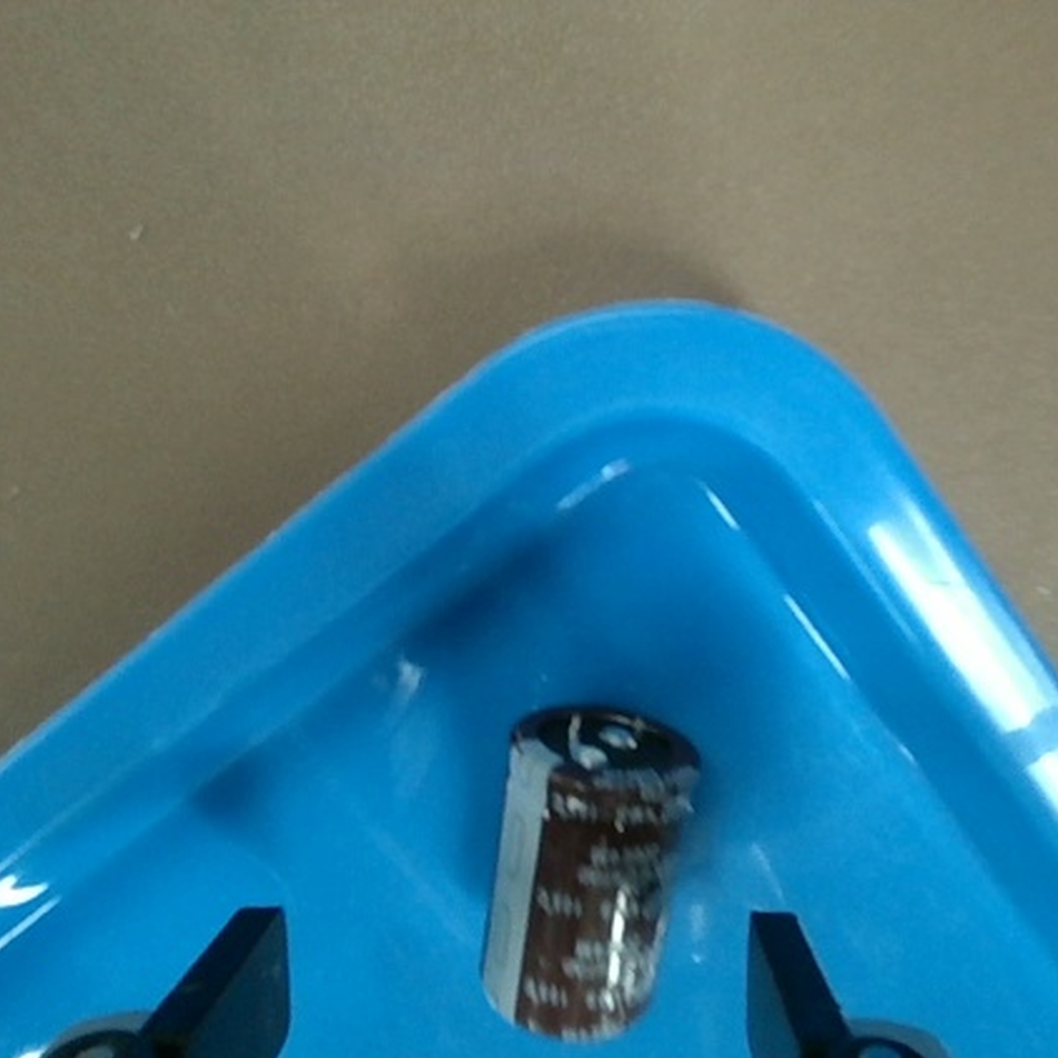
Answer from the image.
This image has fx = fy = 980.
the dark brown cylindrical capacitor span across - 2.6 centimetres
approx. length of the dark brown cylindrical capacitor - 5.2 centimetres
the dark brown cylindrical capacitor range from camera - 14.1 centimetres
